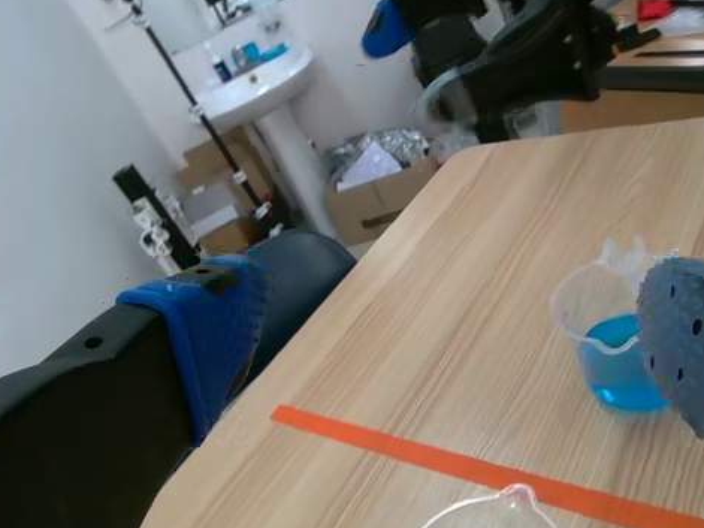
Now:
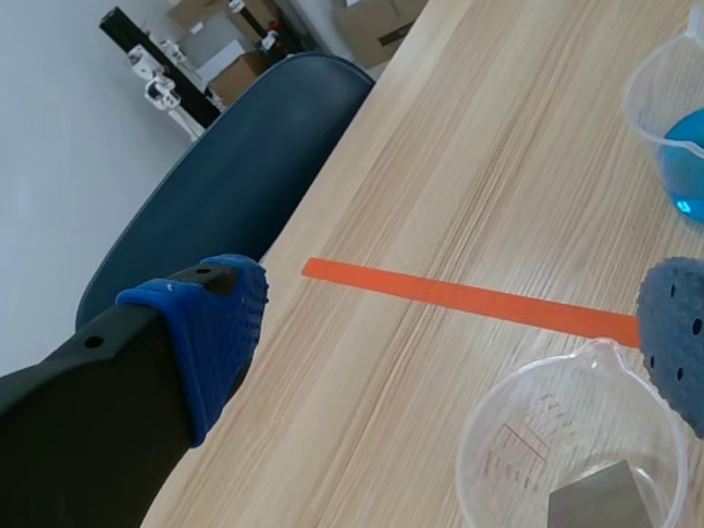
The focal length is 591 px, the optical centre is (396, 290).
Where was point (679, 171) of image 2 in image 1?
[594, 364]
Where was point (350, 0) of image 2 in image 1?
[340, 187]
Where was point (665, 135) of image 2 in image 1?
[584, 334]
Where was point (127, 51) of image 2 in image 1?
[132, 202]
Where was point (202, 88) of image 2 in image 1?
[193, 243]
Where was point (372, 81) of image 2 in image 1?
[354, 260]
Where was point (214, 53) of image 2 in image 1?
[210, 213]
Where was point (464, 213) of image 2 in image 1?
[421, 380]
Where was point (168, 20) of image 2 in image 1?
[172, 179]
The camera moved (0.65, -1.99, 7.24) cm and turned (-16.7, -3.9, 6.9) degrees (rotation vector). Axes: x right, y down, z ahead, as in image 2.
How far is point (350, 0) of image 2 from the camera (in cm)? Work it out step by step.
Match in image 1: (340, 187)
Lens distortion: small
With the camera's turn undone = (340, 187) rotated by (16.7, 3.9, -6.9) degrees = (353, 2)
Disparity in x = 353 - 350 = 3 px, too small to triangulate
Depth ≈ 217.7 cm
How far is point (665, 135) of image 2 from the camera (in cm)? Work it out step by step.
Match in image 1: (584, 334)
Lens distortion: small
With the camera's turn undone = (584, 334) rotated by (16.7, 3.9, -6.9) degrees = (629, 132)
Disparity in x = 629 - 665 = -36 px
Pixels from centre = 629 - 396 = 233 px
Depth = (focal length × move right - pixels from centre × move ahead) / disparity = (591 × 0.65 - 233 × 7.24) / (-36) = (384.15 - 1686.92) / (-36) = -1302.77 / (-36) = 36.2 cm
